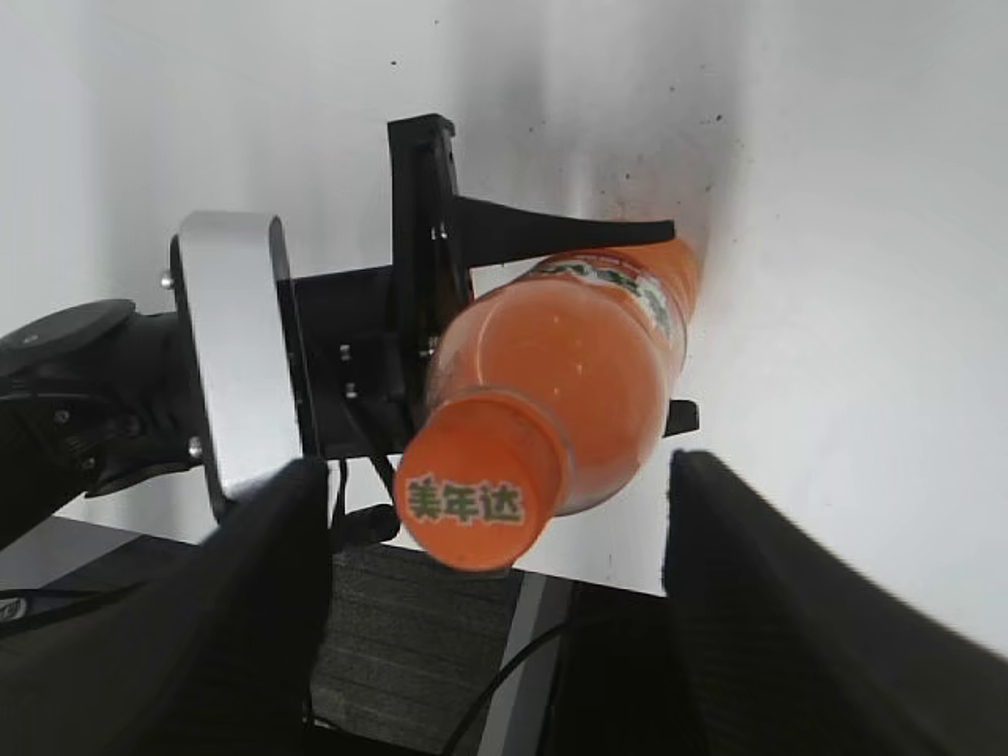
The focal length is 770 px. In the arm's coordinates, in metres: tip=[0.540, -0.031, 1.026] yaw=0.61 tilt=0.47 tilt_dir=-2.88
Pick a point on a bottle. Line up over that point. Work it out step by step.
Bottle: pixel (552, 378)
Where the gripper would land: (564, 444)
Gap right in the picture ~ -0.009 m
Gap up in the picture ~ 0.006 m
Picture right, in the arm's axes = (cos(yaw), sin(yaw)) = (cos(0.61), sin(0.61)) = (0.820, 0.573)
Picture up, in the arm's axes = (-sin(yaw), cos(yaw)) = (-0.573, 0.820)
Move = gap right * picture right + gap up * picture up = -0.009 * (0.820, 0.573) + 0.006 * (-0.573, 0.820) = (-0.011, 0.000) m
New position = tip + move = (0.540, -0.031) + (-0.011, 0.000) = (0.529, -0.031) m
Length of the move = sqrt((-0.011)**2 + 0.000**2) = 0.011 m
Already lined up (within 0.02 m)? 0.011 < 0.02, so yes
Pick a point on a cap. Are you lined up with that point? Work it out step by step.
Cap: pixel (481, 479)
Where the gripper would land: (564, 444)
Gap right in the picture ~ -0.010 m
Gap up in the picture ~ -0.002 m
Picture right, in the arm's axes = (cos(yaw), sin(yaw)) = (cos(0.61), sin(0.61)) = (0.820, 0.573)
Picture up, in the arm's axes = (-sin(yaw), cos(yaw)) = (-0.573, 0.820)
Move = gap right * picture right + gap up * picture up = -0.010 * (0.820, 0.573) + (-0.002) * (-0.573, 0.820) = (-0.007, -0.007) m
New position = tip + move = (0.540, -0.031) + (-0.007, -0.007) = (0.533, -0.038) m
Length of the move = sqrt((-0.007)**2 + (-0.007)**2) = 0.010 m
Lined up (within 0.02 m)? 0.010 < 0.02, so yes
